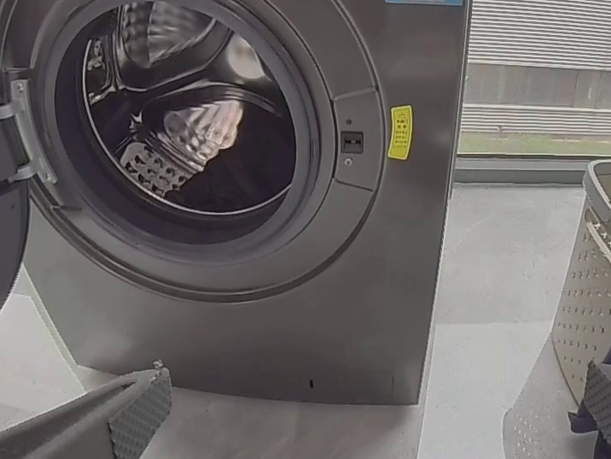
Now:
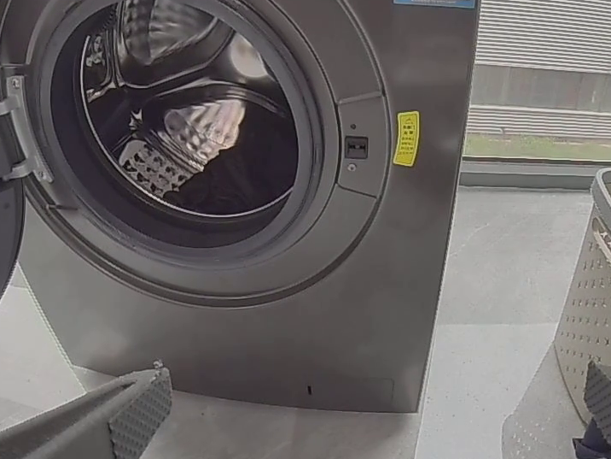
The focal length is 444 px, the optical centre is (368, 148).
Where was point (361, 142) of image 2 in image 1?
[356, 137]
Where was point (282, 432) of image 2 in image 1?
[286, 426]
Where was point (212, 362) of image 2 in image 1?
[215, 358]
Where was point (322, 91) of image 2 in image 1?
[318, 88]
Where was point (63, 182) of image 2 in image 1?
[67, 183]
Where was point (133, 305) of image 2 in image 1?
[137, 303]
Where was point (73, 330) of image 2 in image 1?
[77, 330]
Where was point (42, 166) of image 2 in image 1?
[46, 167]
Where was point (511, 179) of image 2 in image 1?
[507, 174]
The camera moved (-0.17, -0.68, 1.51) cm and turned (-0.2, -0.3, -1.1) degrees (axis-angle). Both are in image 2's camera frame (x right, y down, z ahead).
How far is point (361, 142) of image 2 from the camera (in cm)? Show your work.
Same point in image 1: (356, 137)
Lens distortion: small
Corrected for the turn = (356, 137) rotated by (0.2, 0.3, 1.1) degrees = (359, 135)
Shift in y = 135 - 142 = -7 px, too small to triangulate
Estimated depth ~ 41.3 cm
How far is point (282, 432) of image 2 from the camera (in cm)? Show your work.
Same point in image 1: (286, 426)
Lens distortion: too large to triangulate
Estimated depth ~ 59.3 cm
